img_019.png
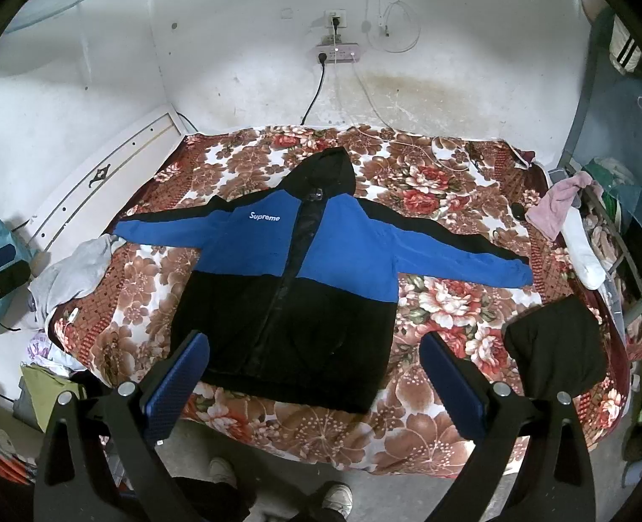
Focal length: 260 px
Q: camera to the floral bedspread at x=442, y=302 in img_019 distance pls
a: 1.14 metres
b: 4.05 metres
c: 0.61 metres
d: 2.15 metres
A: c
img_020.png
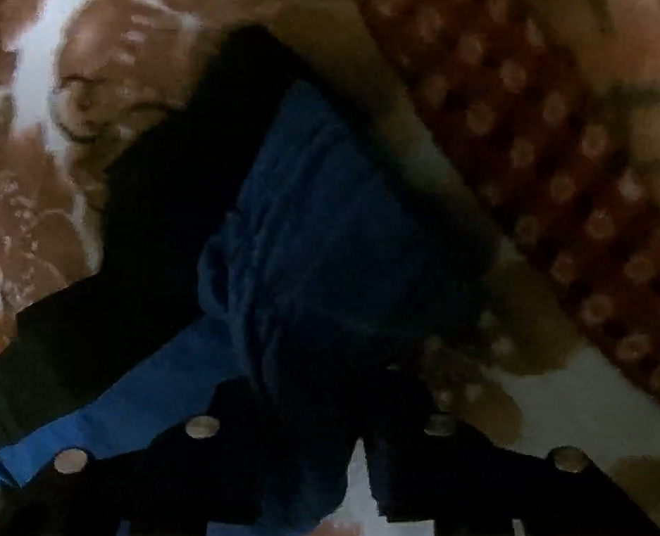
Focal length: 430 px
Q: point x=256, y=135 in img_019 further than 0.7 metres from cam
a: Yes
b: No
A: a
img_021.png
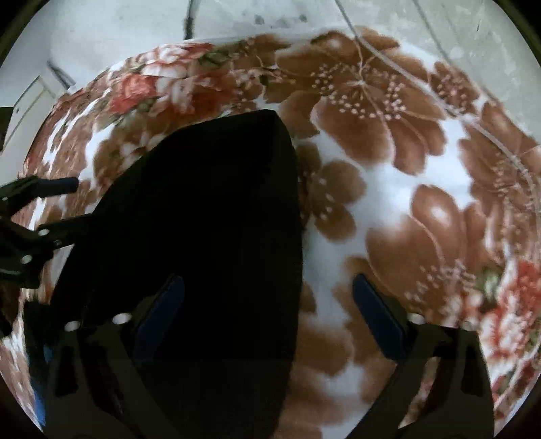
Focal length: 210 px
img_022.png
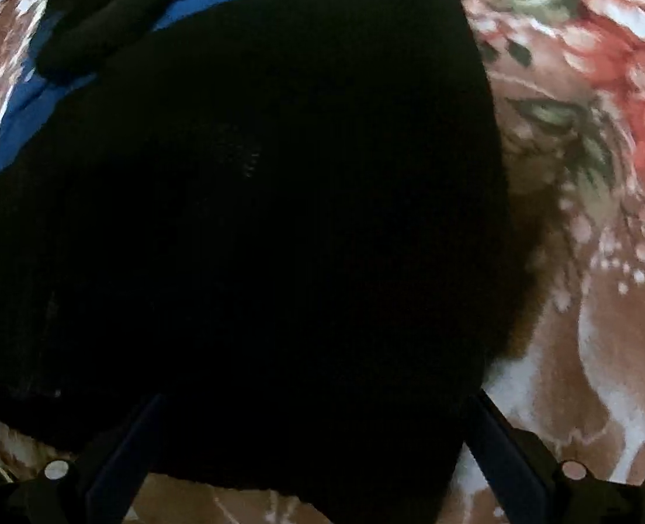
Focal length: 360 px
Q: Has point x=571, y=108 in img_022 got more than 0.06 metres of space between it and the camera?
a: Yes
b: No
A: a
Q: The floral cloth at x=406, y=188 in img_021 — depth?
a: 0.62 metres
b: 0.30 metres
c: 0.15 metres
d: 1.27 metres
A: c
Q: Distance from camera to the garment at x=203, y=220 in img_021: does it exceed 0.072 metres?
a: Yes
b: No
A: a
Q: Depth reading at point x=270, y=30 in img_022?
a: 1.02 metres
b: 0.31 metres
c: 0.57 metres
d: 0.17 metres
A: d
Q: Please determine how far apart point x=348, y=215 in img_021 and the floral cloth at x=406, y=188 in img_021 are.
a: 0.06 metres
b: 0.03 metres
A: a
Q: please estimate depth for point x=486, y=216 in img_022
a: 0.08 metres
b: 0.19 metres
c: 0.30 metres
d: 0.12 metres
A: d
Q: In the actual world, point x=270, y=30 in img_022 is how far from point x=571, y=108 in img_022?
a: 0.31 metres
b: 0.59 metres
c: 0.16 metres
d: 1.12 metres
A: c
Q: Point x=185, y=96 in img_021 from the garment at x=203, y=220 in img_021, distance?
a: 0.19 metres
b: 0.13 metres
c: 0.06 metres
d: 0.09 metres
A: a
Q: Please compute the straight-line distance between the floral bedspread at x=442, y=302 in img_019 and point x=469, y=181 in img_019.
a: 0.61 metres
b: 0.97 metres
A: a
